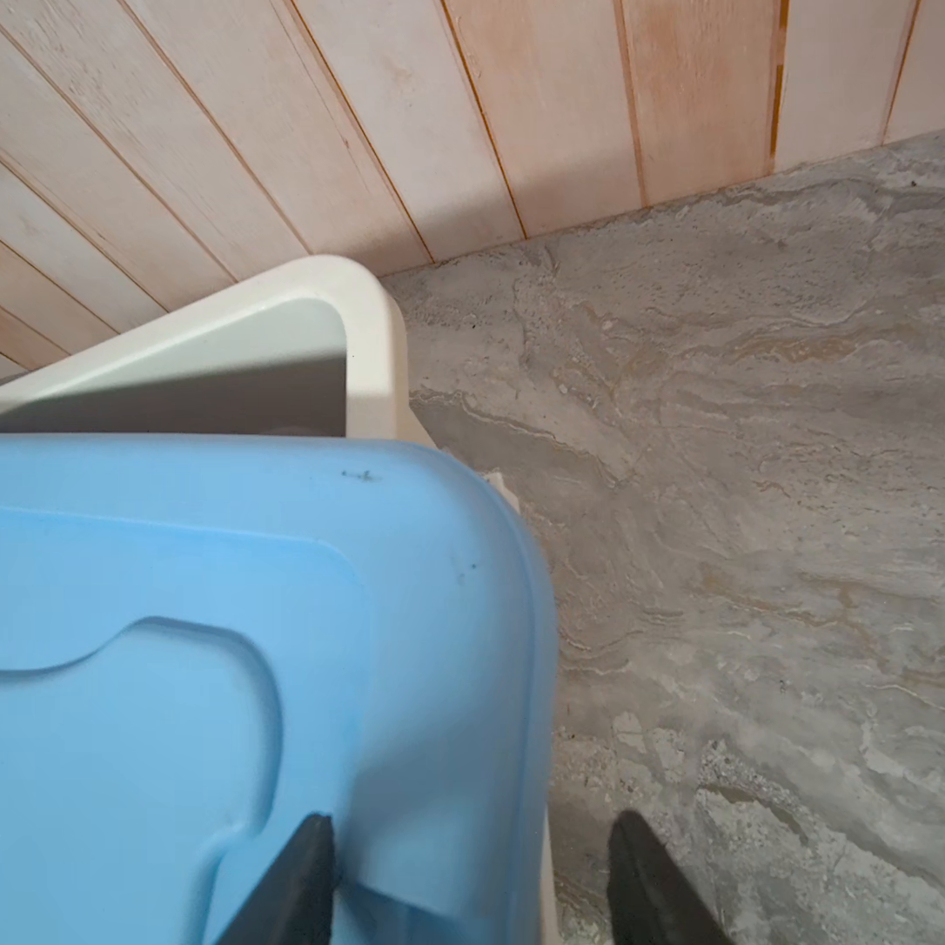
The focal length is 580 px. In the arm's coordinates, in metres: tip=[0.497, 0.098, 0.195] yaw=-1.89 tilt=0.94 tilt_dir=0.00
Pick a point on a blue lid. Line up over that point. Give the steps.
Blue lid: pixel (36, 723)
Spot straight below the gripper: (461, 845)
Error right in the picture ≈ -0.104 m
Error up in the picture ≈ 0.021 m
Picture right, in the arm's axes = (cos(yaw), sin(yaw)) = (cos(-1.89), sin(-1.89)) = (-0.314, -0.949)
Picture up, in the arm's axes = (-sin(yaw), cos(yaw)) = (0.949, -0.314)
Move = error right * picture right + error up * picture up = -0.104 * (-0.314, -0.949) + 0.021 * (0.949, -0.314) = (0.053, 0.092) m
New position = tip + move = (0.497, 0.098) + (0.053, 0.092) = (0.550, 0.190) m
Length of the move = sqrt(0.053^2 + 0.092^2) = 0.106 m
Lined up before the move (within 0.02 m)? 0.106 >= 0.02, so no
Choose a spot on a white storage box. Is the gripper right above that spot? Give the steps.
White storage box: pixel (371, 307)
Spot straight below the gripper: (461, 845)
Error right in the picture ≈ -0.025 m
Error up in the picture ≈ 0.113 m
Picture right, in the arm's axes = (cos(yaw), sin(yaw)) = (cos(-1.89), sin(-1.89)) = (-0.314, -0.949)
Picture up, in the arm's axes = (-sin(yaw), cos(yaw)) = (0.949, -0.314)
Move = error right * picture right + error up * picture up = -0.025 * (-0.314, -0.949) + 0.113 * (0.949, -0.314) = (0.115, -0.012) m
New position = tip + move = (0.497, 0.098) + (0.115, -0.012) = (0.612, 0.086) m
Length of the move = sqrt(0.115^2 + (-0.012)^2) = 0.116 m
Lined up (within 0.02 m)? 0.116 >= 0.02, so no
